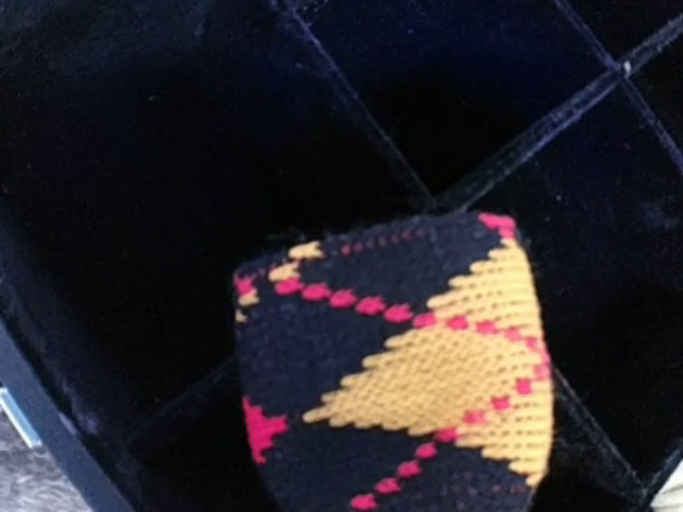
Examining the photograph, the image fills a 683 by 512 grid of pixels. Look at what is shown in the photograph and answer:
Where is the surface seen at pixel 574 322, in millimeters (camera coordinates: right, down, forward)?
(69, 21, 170)

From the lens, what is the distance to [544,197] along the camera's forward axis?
17.9 centimetres

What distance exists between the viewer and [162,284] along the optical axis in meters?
0.144

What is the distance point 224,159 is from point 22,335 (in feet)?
0.281

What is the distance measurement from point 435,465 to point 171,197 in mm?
111

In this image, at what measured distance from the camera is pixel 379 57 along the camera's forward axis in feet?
0.583

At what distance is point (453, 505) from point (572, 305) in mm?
128

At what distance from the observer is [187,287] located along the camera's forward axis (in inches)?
5.75

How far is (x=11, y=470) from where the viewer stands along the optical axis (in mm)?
143

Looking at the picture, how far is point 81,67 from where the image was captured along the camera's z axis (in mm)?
121

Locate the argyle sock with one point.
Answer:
(403, 412)

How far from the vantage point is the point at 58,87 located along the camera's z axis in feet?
0.396

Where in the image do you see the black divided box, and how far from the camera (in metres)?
(34, 379), 0.073 metres

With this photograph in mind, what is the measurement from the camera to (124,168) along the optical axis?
0.483 ft

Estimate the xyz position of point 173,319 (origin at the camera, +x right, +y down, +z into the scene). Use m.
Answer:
(-0.041, 0.016, 0.143)
